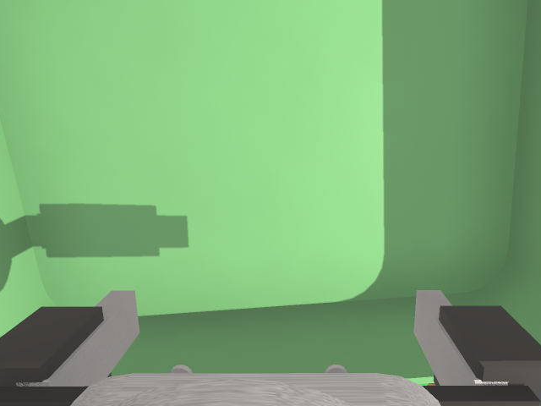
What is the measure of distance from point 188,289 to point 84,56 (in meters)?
0.14

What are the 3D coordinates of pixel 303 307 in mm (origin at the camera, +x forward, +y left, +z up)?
(233, -20, -63)

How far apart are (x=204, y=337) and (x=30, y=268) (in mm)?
108

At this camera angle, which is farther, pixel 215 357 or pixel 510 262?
pixel 510 262

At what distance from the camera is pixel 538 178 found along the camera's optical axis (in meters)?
0.19

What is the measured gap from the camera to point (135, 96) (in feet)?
0.69

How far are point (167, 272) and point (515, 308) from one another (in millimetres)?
198

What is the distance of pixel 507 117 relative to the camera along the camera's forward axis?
0.664 ft

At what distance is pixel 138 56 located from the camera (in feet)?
0.67

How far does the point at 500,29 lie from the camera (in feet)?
0.63

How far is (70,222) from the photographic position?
230mm

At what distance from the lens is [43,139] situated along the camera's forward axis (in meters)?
0.22

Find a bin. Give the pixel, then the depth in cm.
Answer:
[285, 172], 21.7 cm

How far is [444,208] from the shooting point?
8.54 inches

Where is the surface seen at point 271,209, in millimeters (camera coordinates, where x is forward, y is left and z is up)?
(222, -1, -4)

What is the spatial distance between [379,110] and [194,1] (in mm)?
110
